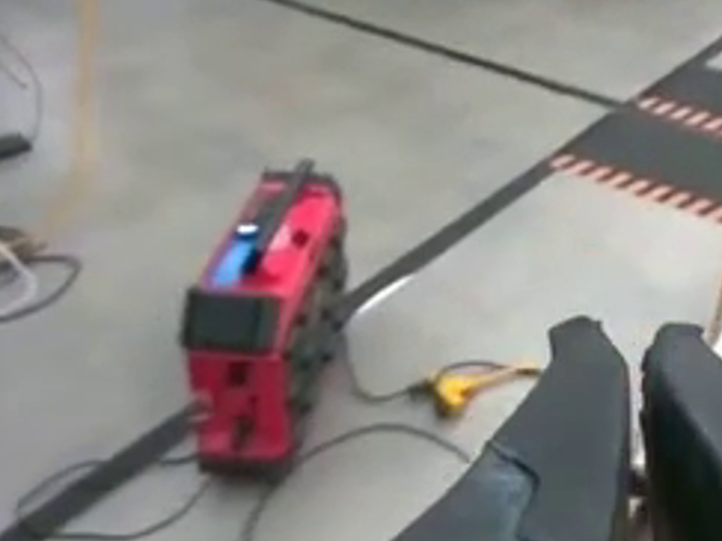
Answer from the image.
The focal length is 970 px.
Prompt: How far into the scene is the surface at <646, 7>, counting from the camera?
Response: The surface at <646, 7> sits about 159in away.

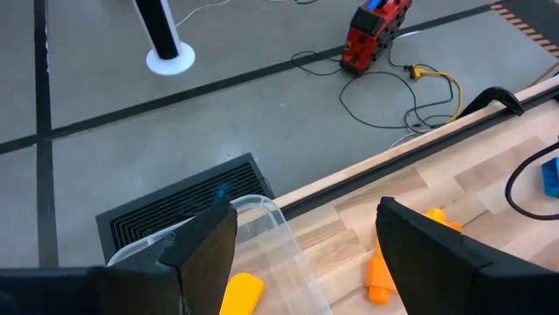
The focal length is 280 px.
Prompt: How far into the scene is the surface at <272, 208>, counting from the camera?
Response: The surface at <272, 208> sits about 12in away.

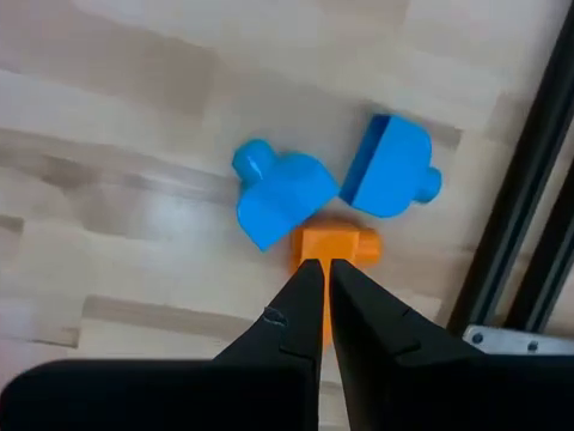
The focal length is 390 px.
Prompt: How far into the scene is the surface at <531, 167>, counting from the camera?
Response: The surface at <531, 167> sits about 11in away.

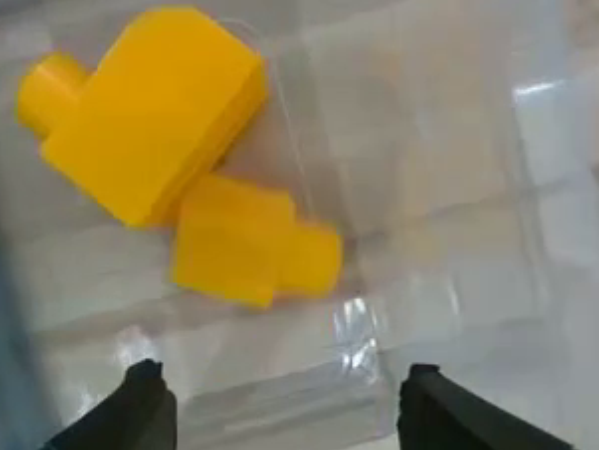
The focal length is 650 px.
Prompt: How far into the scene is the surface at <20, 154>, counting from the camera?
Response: The surface at <20, 154> sits about 10in away.

